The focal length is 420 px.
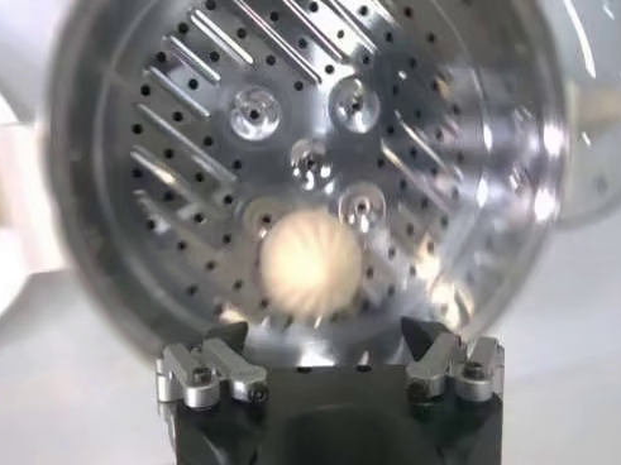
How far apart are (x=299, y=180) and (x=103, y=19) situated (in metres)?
0.148

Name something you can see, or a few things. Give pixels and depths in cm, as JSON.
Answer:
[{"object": "steamer", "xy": [134, 152], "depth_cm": 27.6}]

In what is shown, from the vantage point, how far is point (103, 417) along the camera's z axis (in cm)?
45.7

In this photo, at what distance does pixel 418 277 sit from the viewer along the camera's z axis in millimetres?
329

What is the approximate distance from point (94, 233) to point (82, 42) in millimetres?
100

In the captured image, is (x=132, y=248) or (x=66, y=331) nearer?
(x=132, y=248)

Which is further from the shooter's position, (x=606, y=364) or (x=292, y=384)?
(x=606, y=364)

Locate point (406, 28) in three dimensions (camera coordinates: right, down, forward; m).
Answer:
(0.069, -0.145, 0.298)

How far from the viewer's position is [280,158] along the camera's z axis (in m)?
0.294

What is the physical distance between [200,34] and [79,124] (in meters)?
0.097

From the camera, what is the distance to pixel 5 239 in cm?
38.7

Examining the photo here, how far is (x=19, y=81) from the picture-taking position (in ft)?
1.240

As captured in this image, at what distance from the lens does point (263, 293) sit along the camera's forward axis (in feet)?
1.021

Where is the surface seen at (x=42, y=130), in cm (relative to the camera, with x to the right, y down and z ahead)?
(-13.3, -5.0, 20.7)

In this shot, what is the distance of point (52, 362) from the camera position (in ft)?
1.423

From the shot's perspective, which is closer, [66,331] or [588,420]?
[66,331]

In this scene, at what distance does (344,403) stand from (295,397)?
0.018 meters

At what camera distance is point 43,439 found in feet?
1.467
